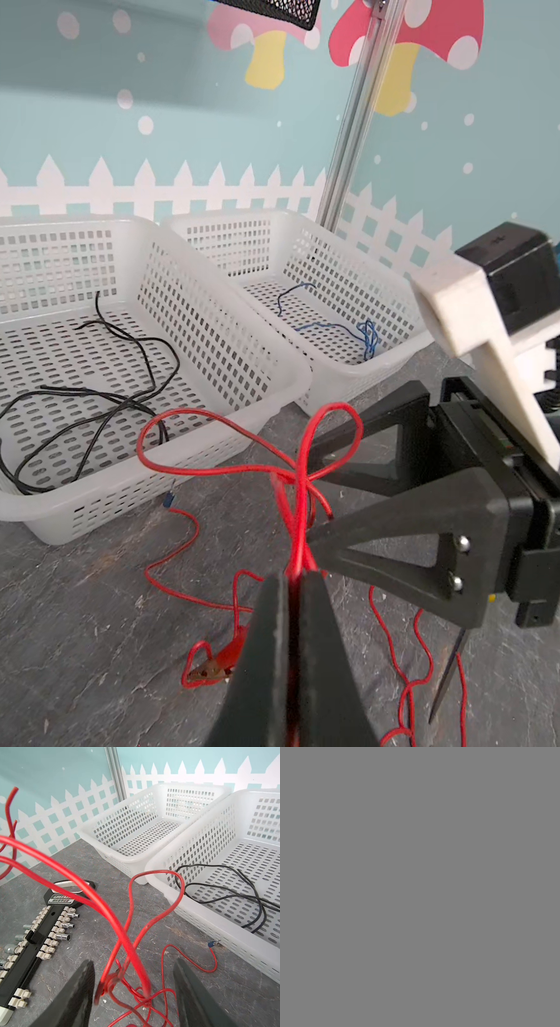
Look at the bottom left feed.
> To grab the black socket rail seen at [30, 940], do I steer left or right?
left
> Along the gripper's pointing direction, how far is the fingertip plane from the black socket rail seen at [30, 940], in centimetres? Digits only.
16.3
